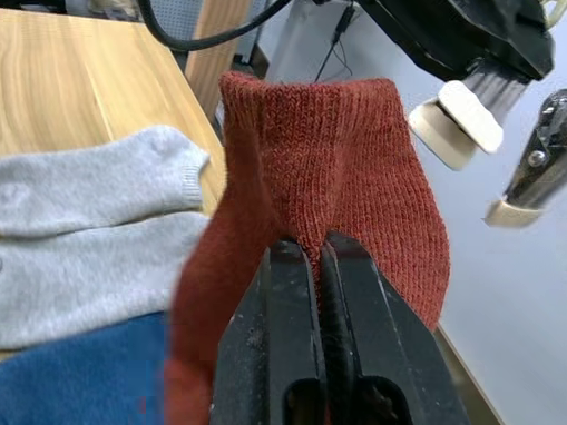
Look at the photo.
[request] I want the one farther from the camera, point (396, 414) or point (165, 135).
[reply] Point (165, 135) is more distant.
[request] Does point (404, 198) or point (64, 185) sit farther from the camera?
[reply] point (64, 185)
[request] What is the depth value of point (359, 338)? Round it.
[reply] 7 cm or so.
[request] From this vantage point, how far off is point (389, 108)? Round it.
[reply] 12 cm.
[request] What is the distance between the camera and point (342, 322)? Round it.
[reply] About 7 cm from the camera.
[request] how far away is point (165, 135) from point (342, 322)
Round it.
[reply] Close to 35 cm.
